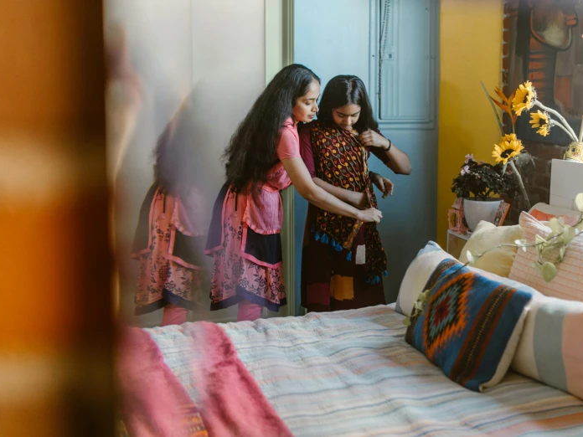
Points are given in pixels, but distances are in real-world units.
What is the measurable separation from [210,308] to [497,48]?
189 cm

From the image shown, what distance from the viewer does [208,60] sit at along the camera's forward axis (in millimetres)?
504

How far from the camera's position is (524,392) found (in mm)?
1139

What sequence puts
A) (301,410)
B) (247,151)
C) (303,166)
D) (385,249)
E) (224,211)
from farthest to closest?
1. (385,249)
2. (303,166)
3. (247,151)
4. (301,410)
5. (224,211)

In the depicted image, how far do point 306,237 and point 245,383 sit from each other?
1210 millimetres

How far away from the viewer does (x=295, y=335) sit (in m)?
1.47

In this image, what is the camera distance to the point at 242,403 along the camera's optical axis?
97 cm

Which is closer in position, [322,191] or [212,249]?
[212,249]

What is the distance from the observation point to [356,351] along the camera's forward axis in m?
1.36

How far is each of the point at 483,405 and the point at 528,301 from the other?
0.78ft

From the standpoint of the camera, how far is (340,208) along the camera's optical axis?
2180 mm

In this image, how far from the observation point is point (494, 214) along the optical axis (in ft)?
7.10

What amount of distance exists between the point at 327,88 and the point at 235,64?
4.53 feet

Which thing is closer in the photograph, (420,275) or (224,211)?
(224,211)

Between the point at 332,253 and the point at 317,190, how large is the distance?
0.25 meters

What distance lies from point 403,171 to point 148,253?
6.70ft

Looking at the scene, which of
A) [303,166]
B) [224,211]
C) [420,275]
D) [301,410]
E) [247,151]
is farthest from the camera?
[303,166]

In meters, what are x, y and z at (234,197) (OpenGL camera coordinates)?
(-0.14, 0.05, -1.42)

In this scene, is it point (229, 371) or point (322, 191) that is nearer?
point (229, 371)

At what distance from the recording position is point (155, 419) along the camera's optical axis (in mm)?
352

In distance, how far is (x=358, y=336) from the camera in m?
1.46

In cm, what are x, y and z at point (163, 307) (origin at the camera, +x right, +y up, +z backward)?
(-15, -11, -71)

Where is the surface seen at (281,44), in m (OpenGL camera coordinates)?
(-0.03, 0.46, -1.57)
